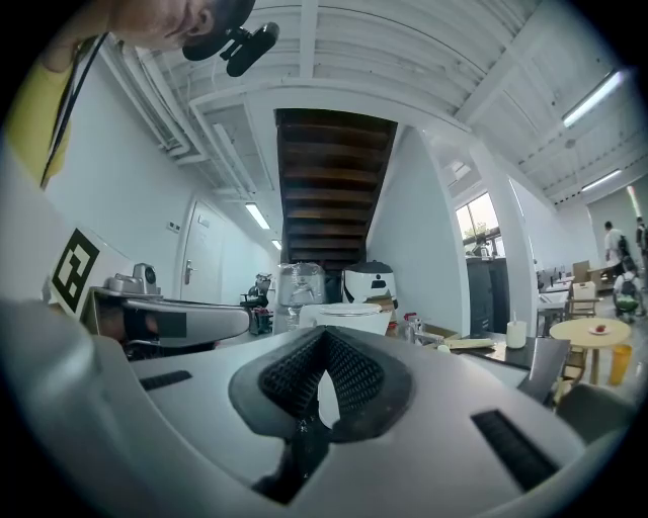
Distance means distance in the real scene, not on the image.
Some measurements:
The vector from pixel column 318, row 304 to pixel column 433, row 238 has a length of 1.26 m.
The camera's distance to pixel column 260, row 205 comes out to 3.19 m.
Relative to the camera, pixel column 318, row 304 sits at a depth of 1.54 m.
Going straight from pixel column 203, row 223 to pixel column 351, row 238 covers 2.51 m.
